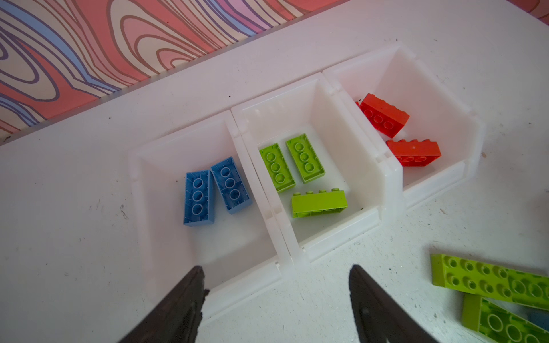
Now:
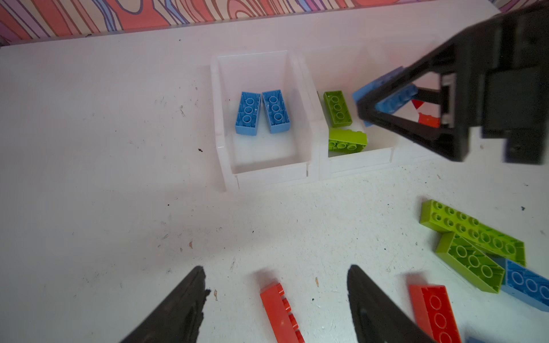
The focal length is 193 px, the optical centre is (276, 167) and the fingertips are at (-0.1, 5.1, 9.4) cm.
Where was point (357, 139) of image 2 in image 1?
[334, 202]
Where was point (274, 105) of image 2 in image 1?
[228, 179]
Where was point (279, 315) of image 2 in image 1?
out of view
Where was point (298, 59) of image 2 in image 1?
[238, 127]
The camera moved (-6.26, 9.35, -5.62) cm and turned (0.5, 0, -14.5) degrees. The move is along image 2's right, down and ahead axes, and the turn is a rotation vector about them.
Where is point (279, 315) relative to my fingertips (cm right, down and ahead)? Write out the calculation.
Match in image 1: out of view, so can't triangulate
Depth by eye ≈ 19.8 cm
Right of the camera ≈ 0.3 cm
Down from the camera ≈ 14.2 cm
From the fingertips = (right, down, depth) - fingertips = (0.3, 14.2, 19.8) - (-0.1, 5.1, 9.4) = (0.4, 9.1, 10.4) cm
Between the fingers? no
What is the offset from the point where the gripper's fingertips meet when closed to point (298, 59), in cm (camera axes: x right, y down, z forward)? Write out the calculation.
Match in image 1: (238, 127)
Lens distortion: small, but non-square pixels can throw off triangulation
Depth by eye ≈ 27.2 cm
Right of the camera ≈ 3.1 cm
Down from the camera ≈ -14.3 cm
From the fingertips = (right, down, depth) - fingertips = (3.1, -14.3, 27.2) - (-0.1, 5.1, 9.4) = (3.2, -19.4, 17.8) cm
Between the fingers? no
